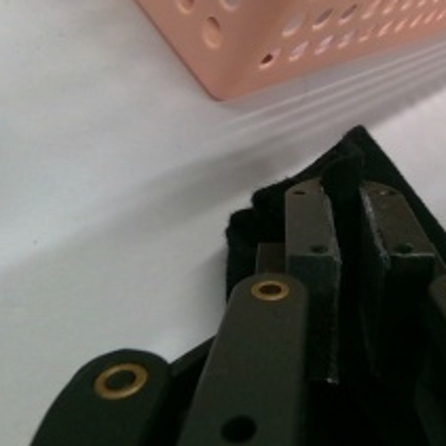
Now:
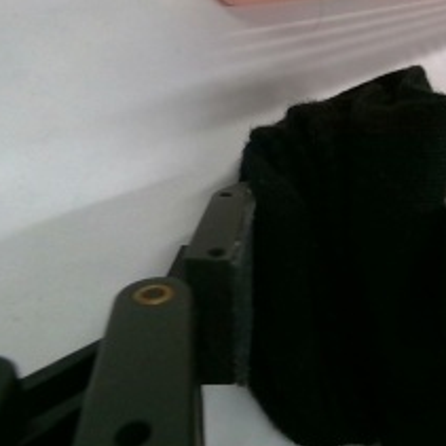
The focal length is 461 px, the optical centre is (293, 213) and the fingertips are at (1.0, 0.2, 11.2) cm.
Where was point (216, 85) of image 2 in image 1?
[214, 169]
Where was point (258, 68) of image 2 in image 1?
[251, 147]
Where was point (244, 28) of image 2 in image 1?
[236, 116]
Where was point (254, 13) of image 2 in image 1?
[244, 102]
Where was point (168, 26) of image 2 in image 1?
[170, 128]
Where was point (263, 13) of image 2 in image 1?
[251, 100]
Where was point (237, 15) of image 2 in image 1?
[229, 107]
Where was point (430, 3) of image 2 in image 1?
[413, 57]
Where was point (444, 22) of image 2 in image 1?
[430, 71]
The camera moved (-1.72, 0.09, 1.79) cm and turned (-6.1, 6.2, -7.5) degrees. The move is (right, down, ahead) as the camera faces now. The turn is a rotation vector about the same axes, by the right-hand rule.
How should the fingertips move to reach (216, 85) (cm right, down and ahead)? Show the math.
Match in image 1: (214, 169)
Lens distortion: small
Without the rotation = (214, 169) rotated by (6.1, -6.2, 7.5) degrees = (170, 103)
Disparity in x = 170 - 216 = -46 px
Pixels from centre = 170 - 293 = -123 px
Depth = (focal length · move right - pixels from centre · move ahead) / disparity = (461 · (-1.72) - (-123) · 1.79) / (-46) = (-792.92 - (-220.17)) / (-46) = -572.75 / (-46) = 12.5 cm
Right of the camera = (x - centre x) · depth / focal length = (216 - 293) · 12.5 / 461 = -2.1 cm
Down from the camera = (y - centre y) · depth / focal length = (85 - 213) · 12.5 / 461 = -3.5 cm
From the fingertips = (right, down, depth) - fingertips = (-2.1, -3.5, 12.5) - (1.0, 0.2, 11.2) = (-3.1, -3.7, 1.3) cm
Between the fingers? no
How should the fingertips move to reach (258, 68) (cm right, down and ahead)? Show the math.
Match in image 1: (251, 147)
Lens distortion: small
Without the rotation = (251, 147) rotated by (6.1, -6.2, 7.5) degrees = (211, 86)
Disparity in x = 211 - 258 = -47 px
Pixels from centre = 211 - 293 = -82 px
Depth = (focal length · move right - pixels from centre · move ahead) / disparity = (461 · (-1.72) - (-82) · 1.79) / (-47) = (-792.92 - (-146.78)) / (-47) = -646.14 / (-47) = 13.7 cm
Right of the camera = (x - centre x) · depth / focal length = (258 - 293) · 13.7 / 461 = -1.0 cm
Down from the camera = (y - centre y) · depth / focal length = (68 - 213) · 13.7 / 461 = -4.3 cm
From the fingertips = (right, down, depth) - fingertips = (-1.0, -4.3, 13.7) - (1.0, 0.2, 11.2) = (-2.0, -4.5, 2.5) cm
Between the fingers? no
